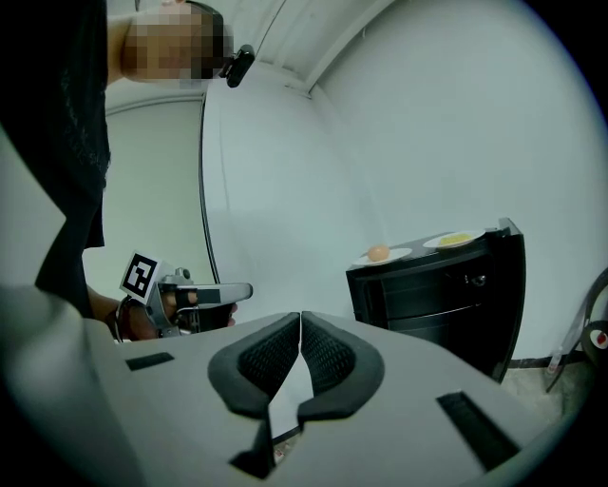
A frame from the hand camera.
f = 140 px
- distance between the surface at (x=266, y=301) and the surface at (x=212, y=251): 12 inches
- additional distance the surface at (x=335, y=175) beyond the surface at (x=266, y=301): 18 inches
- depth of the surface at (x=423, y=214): 28 inches
